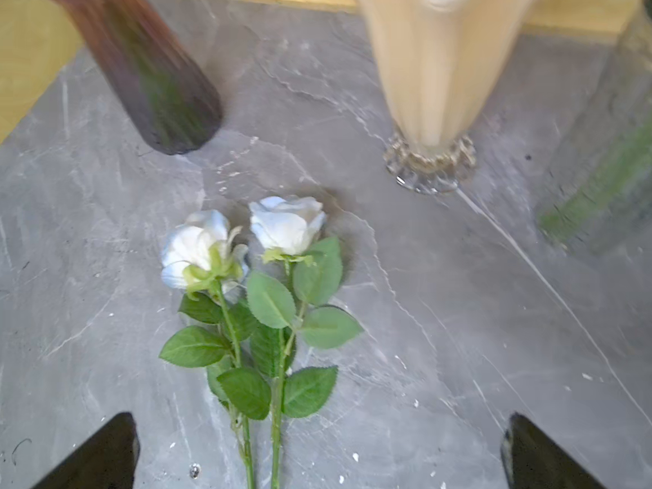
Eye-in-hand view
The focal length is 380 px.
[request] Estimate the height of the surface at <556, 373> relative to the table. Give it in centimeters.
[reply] The surface at <556, 373> is 0.0cm above the table.
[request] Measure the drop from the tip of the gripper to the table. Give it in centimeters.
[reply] The tool tip's height over the table is 23.3cm.
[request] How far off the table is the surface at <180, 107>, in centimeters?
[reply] Relative to the table, the height of the surface at <180, 107> is 6.1cm.
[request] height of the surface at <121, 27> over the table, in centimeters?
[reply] Measured up from the table, the surface at <121, 27> is at 15.1cm.
